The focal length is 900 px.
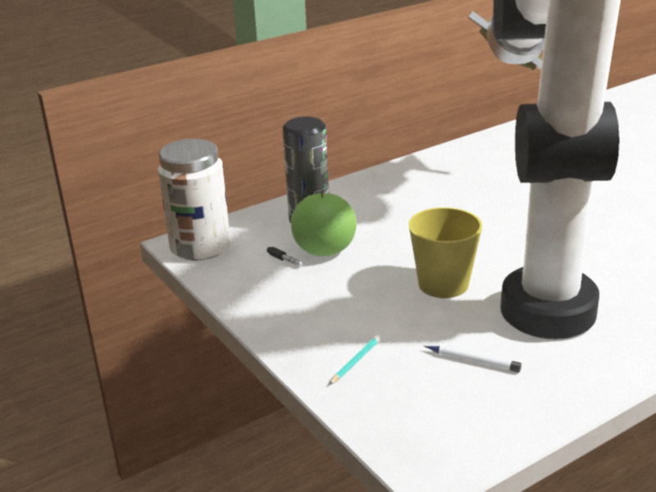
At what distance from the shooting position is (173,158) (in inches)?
40.34

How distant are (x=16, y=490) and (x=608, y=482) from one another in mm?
1055

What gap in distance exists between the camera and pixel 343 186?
124.1 cm

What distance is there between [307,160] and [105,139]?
0.413 meters

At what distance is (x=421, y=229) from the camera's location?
100.7cm

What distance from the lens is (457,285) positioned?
0.983 meters

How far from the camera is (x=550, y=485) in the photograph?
1591 millimetres

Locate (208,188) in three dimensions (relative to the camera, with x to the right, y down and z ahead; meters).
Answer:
(-0.137, -0.066, 1.037)

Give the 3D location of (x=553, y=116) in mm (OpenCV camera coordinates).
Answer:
(204, -118, 819)

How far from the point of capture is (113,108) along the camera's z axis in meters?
1.342

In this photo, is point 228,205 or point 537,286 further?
point 228,205

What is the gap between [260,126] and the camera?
1.500 metres

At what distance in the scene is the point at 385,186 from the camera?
123.6 cm

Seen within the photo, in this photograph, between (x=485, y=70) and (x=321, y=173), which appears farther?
(x=485, y=70)

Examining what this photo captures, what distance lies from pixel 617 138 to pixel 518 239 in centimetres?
29.2

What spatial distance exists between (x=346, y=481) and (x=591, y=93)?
101.1 centimetres

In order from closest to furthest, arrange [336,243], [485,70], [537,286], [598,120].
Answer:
[598,120]
[537,286]
[336,243]
[485,70]

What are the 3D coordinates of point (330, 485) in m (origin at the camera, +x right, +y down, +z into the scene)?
(0.004, 0.427, 1.611)

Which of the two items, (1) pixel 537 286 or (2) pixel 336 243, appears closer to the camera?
(1) pixel 537 286

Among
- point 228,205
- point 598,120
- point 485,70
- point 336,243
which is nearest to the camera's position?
point 598,120

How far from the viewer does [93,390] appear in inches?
73.67

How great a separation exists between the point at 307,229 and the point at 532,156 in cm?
30.7

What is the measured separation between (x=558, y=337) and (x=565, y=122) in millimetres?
226
